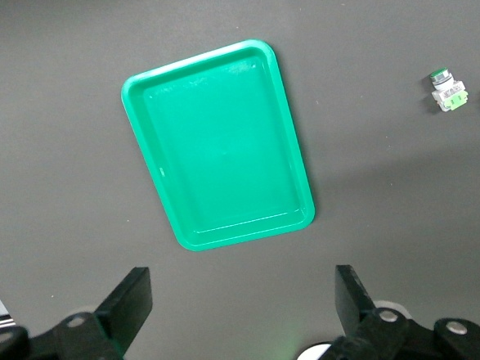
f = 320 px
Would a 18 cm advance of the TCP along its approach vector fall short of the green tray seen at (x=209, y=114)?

Yes.

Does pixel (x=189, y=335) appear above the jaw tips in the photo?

No.

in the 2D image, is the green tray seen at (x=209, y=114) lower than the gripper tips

No.

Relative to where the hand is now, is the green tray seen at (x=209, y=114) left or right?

Left.

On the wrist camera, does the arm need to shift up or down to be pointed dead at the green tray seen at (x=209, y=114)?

Up.

